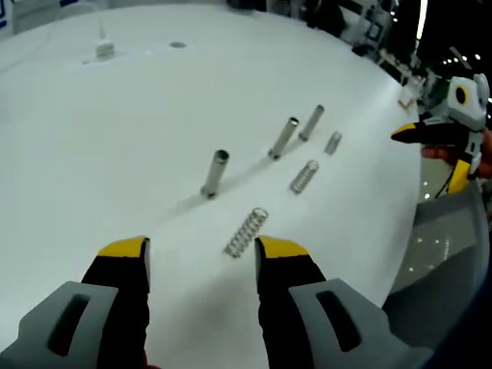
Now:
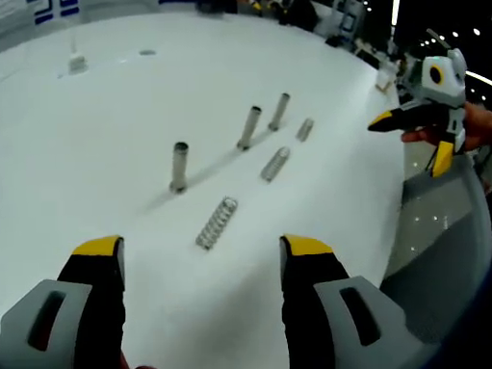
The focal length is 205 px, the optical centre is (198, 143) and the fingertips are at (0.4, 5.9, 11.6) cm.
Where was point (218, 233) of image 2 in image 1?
[246, 243]
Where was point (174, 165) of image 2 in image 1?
[211, 172]
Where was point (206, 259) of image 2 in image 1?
[234, 267]
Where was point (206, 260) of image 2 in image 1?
[234, 268]
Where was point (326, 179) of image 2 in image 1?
[349, 196]
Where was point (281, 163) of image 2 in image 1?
[310, 176]
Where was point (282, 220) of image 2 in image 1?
[307, 234]
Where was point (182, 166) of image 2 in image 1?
[219, 174]
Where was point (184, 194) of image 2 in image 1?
[215, 200]
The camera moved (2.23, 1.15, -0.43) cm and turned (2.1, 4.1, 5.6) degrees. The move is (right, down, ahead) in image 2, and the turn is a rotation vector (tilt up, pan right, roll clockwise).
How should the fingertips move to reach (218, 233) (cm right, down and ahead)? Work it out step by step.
Same point in image 1: (246, 243)
Lens distortion: too large to triangulate
Depth by eye: about 16.8 cm
Right of the camera: about 1.7 cm
Down from the camera: about 8.0 cm
Offset = (right, down, depth) - fingertips = (1.7, 8.0, 16.8) - (0.4, 5.9, 11.6) = (1.3, 2.1, 5.2) cm
Between the fingers? no
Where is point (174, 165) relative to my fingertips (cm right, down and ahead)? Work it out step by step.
Same point in image 1: (211, 172)
Lens distortion: small
Without the rotation = (211, 172) rotated by (-2.1, -4.1, -5.6) degrees = (200, 179)
Parallax in x = 200 - 174 = 26 px
Pixels from centre = 200 - 198 = 2 px
Depth = (focal length * move right - pixels from centre * move ahead) / parallax = (205 * 2.23 - 2 * (-0.43)) / 26 = (457.15 - (-0.86)) / 26 = 458.01 / 26 = 17.6 cm
Right of the camera = (x - centre x) * depth / focal length = (174 - 198) * 17.6 / 205 = -2.1 cm
Down from the camera = (y - centre y) * depth / focal length = (165 - 143) * 17.6 / 205 = 1.9 cm
Offset = (right, down, depth) - fingertips = (-2.1, 1.9, 17.6) - (0.4, 5.9, 11.6) = (-2.5, -4.0, 6.0) cm
Between the fingers? no
